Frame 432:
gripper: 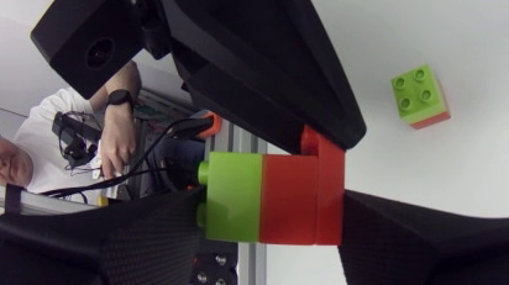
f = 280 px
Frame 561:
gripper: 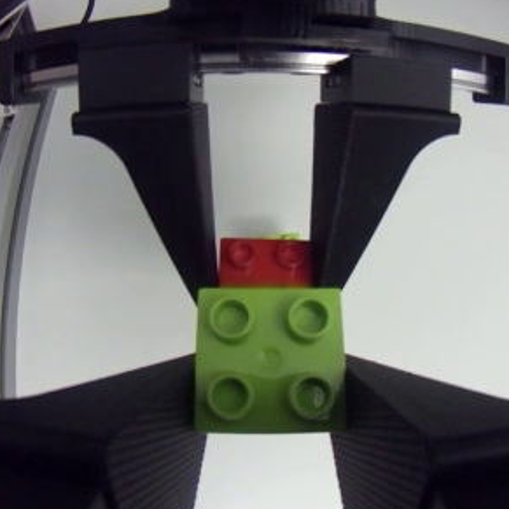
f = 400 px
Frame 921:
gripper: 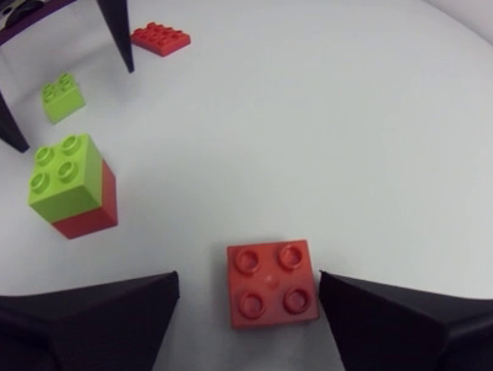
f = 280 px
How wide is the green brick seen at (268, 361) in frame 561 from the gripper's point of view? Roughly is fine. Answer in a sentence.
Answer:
The span of the green brick seen at (268, 361) in frame 561 from edge to edge is 3 centimeters.
